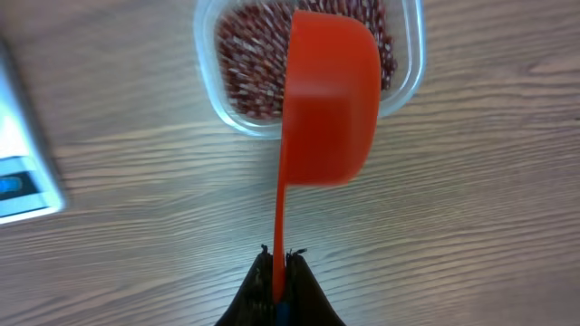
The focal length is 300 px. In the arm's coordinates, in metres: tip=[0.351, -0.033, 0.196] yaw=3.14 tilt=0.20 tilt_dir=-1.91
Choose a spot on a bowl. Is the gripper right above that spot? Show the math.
Bowl: at (395, 98)
Going straight down, the gripper lands at: (275, 147)
Error right in the image ≈ 0.088 m
Error up in the image ≈ 0.050 m
Image right, in the arm's axes = (cos(yaw), sin(yaw)) = (cos(3.14), sin(3.14)) = (-1.000, 0.002)
Image up, in the arm's axes = (-sin(yaw), cos(yaw)) = (-0.002, -1.000)
Move = error right × image right + error up × image up = 0.088 × (-1.000, 0.002) + 0.050 × (-0.002, -1.000) = (-0.088, -0.050) m
New position = tip + move = (0.351, -0.033) + (-0.088, -0.050) = (0.263, -0.083) m
Length of the move = √((-0.088)² + (-0.050)²) = 0.101 m
Lined up (within 0.02 m)? 0.101 ≥ 0.02, so no
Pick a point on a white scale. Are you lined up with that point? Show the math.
White scale: at (31, 194)
Going straight down, the gripper lands at: (275, 147)
Error right in the image ≈ -0.232 m
Error up in the image ≈ -0.040 m
Image right, in the arm's axes = (cos(yaw), sin(yaw)) = (cos(3.14), sin(3.14)) = (-1.000, 0.002)
Image up, in the arm's axes = (-sin(yaw), cos(yaw)) = (-0.002, -1.000)
Move = error right × image right + error up × image up = -0.232 × (-1.000, 0.002) + (-0.040) × (-0.002, -1.000) = (0.232, 0.040) m
New position = tip + move = (0.351, -0.033) + (0.232, 0.040) = (0.583, 0.007) m
Length of the move = √(0.232² + 0.040²) = 0.235 m
Lined up (within 0.02 m)? 0.235 ≥ 0.02, so no
